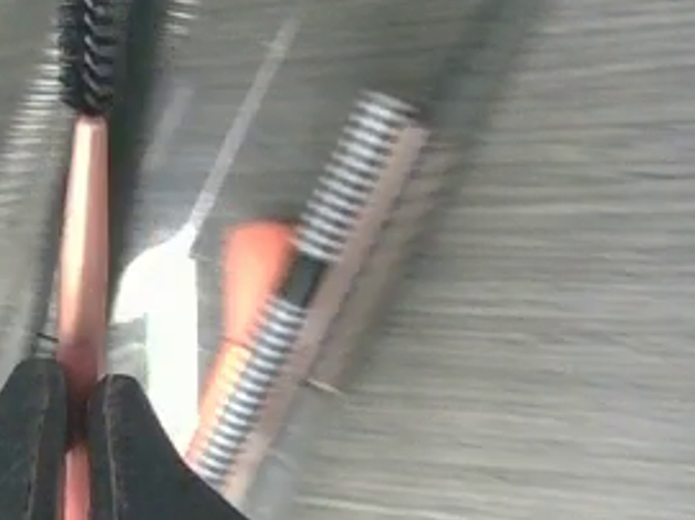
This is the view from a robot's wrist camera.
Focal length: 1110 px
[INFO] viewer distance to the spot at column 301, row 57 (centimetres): 25.0
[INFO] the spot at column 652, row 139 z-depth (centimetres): 22.9
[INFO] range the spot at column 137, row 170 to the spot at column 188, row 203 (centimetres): 1.6
